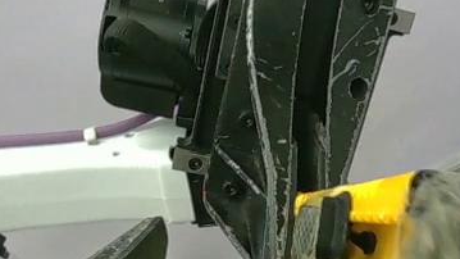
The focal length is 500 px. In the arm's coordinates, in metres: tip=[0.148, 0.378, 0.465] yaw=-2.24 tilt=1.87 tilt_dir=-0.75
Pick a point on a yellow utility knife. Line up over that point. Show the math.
Yellow utility knife: pixel (414, 248)
Spot straight below the gripper: (275, 236)
Gap right in the image ≈ 0.031 m
Gap up in the image ≈ -0.068 m
Image right, in the arm's axes = (cos(yaw), sin(yaw)) = (cos(-2.24), sin(-2.24)) = (-0.620, -0.784)
Image up, in the arm's axes = (-sin(yaw), cos(yaw)) = (0.784, -0.620)
Move = gap right × image right + gap up × image up = 0.031 × (-0.620, -0.784) + (-0.068) × (0.784, -0.620) = (-0.073, 0.018) m
Goal = tip + move = (0.148, 0.378) + (-0.073, 0.018) = (0.075, 0.396) m
Distance to move = √((-0.073)² + 0.018²) = 0.075 m
Already lined up (within 0.02 m)? 0.075 ≥ 0.02, so no
